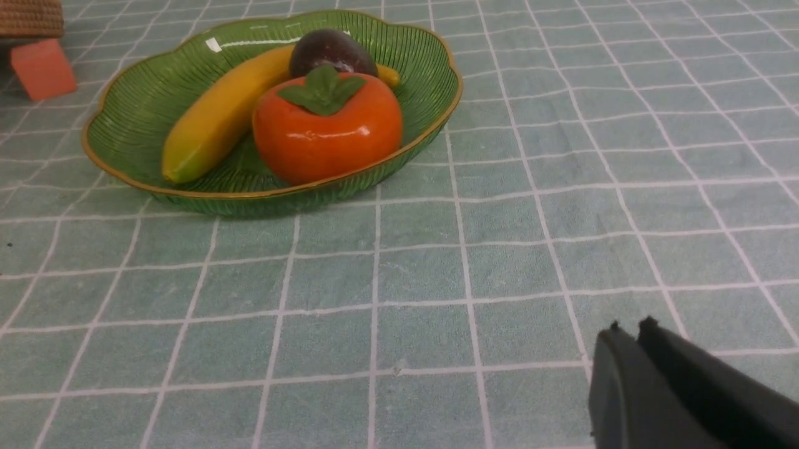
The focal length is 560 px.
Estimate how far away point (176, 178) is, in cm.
35.6
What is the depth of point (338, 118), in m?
0.318
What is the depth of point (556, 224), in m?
0.323
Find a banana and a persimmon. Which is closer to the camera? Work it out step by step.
Banana: pixel (212, 126), depth ≈ 36.8 cm
Persimmon: pixel (328, 114), depth ≈ 31.9 cm
Compare the depths: 31.9 < 36.8
Closer: persimmon
